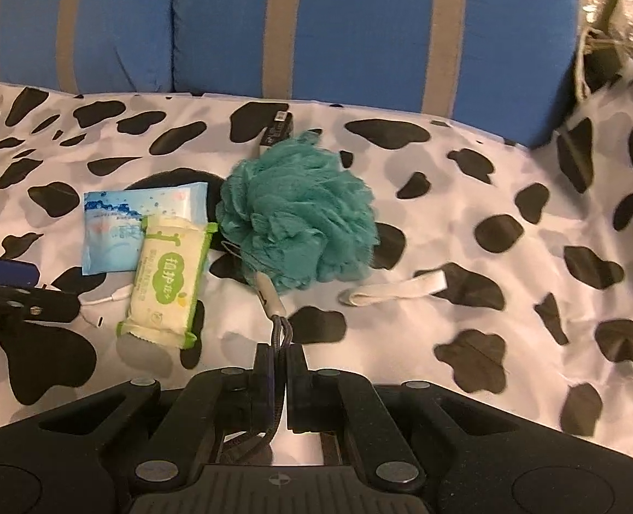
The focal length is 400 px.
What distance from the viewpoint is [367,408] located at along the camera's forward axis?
0.259 feet

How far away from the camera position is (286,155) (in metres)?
0.31

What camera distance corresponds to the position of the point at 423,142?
1.574ft

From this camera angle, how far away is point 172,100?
1.878 ft

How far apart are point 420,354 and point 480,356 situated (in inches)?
1.90

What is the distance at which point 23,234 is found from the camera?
377mm

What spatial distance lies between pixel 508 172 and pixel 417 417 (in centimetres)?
47.2

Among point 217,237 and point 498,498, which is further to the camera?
point 217,237

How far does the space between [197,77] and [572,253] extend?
0.56 meters

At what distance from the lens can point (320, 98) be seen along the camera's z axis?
539 mm

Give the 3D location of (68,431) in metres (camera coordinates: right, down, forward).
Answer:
(-0.047, 0.034, 0.063)

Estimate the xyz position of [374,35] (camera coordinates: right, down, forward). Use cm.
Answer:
(8.1, -28.6, 47.4)

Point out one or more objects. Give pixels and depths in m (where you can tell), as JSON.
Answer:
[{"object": "green wipes pack", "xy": [167, 281], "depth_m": 0.308}, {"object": "white cable", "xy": [103, 303]}, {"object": "blue tissue pack", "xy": [136, 232], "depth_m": 0.341}, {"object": "teal bath pouf", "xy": [300, 216], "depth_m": 0.287}, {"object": "cow-print sheet", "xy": [529, 232], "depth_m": 0.393}, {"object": "white strap", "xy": [393, 291], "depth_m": 0.328}]

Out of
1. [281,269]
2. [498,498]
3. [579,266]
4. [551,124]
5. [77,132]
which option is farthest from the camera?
[77,132]

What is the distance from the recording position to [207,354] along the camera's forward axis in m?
0.29

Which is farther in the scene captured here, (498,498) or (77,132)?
(77,132)

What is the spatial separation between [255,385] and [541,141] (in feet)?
1.80

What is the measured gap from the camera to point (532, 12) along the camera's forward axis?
1.338 ft
